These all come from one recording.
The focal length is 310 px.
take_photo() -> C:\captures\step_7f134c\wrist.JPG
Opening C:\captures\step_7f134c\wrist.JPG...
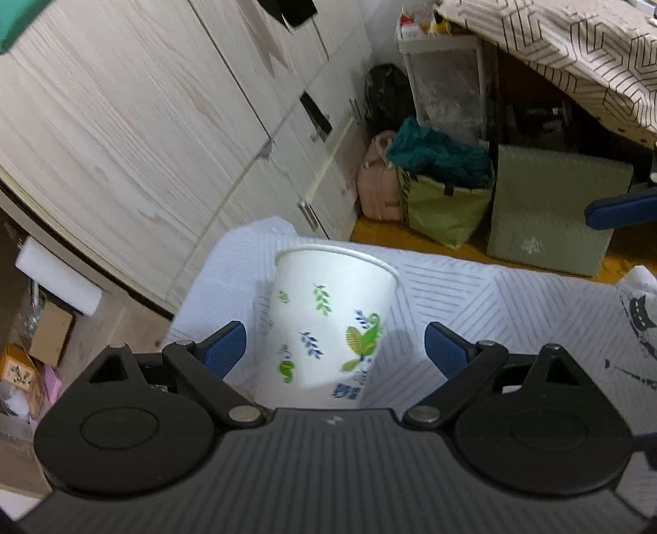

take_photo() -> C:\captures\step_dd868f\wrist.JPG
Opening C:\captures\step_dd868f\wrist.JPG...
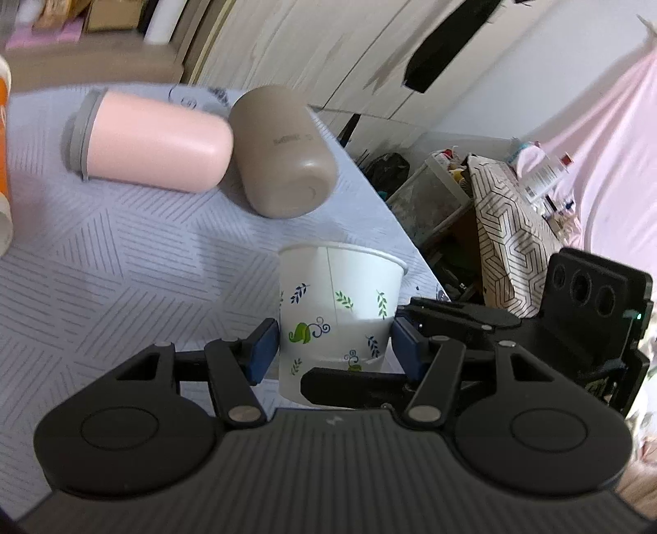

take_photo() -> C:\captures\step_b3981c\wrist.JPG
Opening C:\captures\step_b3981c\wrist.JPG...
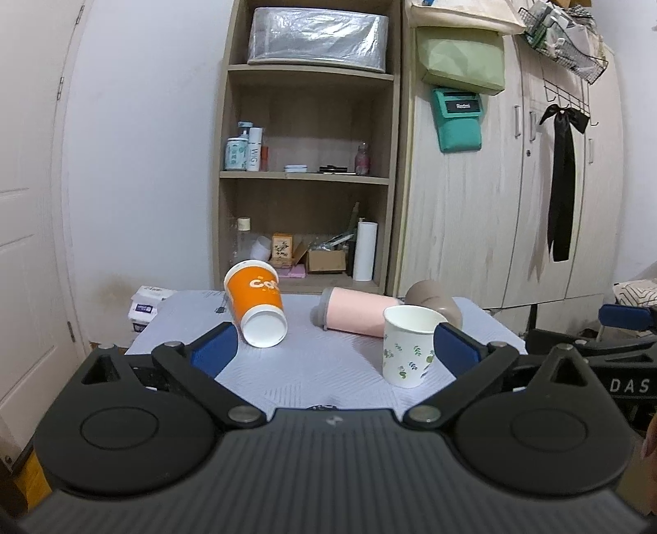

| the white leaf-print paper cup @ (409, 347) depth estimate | 299 mm |
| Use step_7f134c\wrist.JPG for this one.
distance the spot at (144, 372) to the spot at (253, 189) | 532 mm |
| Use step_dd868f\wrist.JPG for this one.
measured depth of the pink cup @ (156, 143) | 160 mm |
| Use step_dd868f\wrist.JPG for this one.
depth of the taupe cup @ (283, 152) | 199 mm |
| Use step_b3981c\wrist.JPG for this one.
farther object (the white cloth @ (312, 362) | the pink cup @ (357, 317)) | the pink cup |
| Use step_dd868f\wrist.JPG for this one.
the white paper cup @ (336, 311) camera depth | 124 mm |
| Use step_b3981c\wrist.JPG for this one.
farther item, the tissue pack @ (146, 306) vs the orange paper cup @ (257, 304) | the tissue pack |
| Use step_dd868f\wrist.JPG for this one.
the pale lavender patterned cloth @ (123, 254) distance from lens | 156 mm |
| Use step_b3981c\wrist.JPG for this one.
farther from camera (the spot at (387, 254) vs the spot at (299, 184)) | the spot at (299, 184) |
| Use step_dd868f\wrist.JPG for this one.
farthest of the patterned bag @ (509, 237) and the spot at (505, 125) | the spot at (505, 125) |
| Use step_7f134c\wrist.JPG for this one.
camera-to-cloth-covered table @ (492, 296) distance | 166 mm |
